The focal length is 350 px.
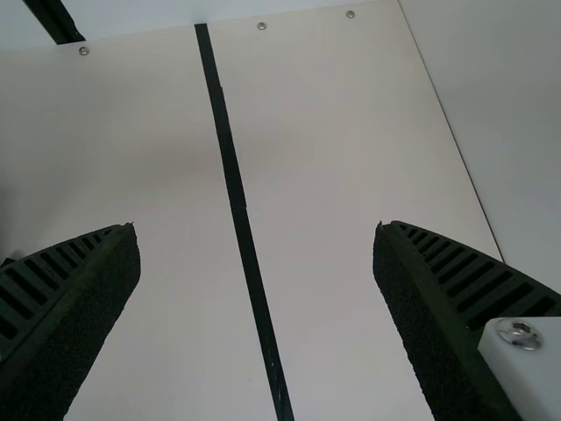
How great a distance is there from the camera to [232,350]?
38.3cm

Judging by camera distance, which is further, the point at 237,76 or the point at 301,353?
the point at 237,76

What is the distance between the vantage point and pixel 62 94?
0.460 meters

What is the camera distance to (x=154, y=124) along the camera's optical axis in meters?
0.455

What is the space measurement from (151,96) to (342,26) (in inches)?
11.91

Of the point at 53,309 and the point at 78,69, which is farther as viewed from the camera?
the point at 78,69

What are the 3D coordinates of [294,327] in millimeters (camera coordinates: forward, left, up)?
(394, -15, -135)

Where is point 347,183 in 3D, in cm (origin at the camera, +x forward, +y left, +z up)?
(44.8, -8.6, 3.4)

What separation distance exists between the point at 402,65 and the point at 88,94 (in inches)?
17.61

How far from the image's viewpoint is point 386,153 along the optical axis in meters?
0.465

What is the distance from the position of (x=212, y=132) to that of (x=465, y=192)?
1.131 feet

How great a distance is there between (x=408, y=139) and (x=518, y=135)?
129mm

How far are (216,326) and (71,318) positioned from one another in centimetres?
33.3

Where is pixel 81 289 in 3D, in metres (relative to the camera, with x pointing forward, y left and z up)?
(0.080, 0.047, -0.019)

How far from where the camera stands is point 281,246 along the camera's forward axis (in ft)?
1.376

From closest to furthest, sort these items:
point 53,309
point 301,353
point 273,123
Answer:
point 53,309 → point 301,353 → point 273,123

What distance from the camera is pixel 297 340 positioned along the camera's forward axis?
15.36 inches

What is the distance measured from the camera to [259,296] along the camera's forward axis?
402 mm

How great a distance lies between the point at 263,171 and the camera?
1.462 feet

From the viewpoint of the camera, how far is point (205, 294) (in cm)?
39.8

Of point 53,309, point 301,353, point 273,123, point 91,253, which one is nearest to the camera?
point 53,309

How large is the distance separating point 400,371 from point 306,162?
0.897ft

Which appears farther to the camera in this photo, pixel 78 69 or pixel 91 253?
pixel 78 69
